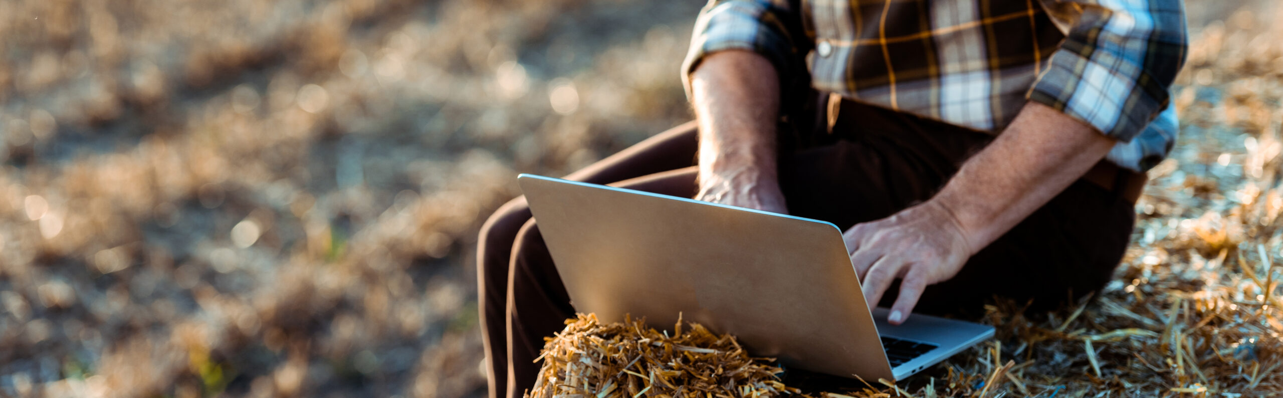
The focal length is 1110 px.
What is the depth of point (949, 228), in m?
1.157
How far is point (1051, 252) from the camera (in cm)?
126.8
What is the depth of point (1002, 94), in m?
1.245
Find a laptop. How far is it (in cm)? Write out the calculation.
Location: (733, 279)
Edges: (532, 209), (987, 337)
Span in the image = √((987 - 532)² + (337 - 209)²) = 473 px
True span ≈ 43.0 cm
Distance = focal length × true span / span in the image = 1110 × 43.0 / 473 = 100.9 cm
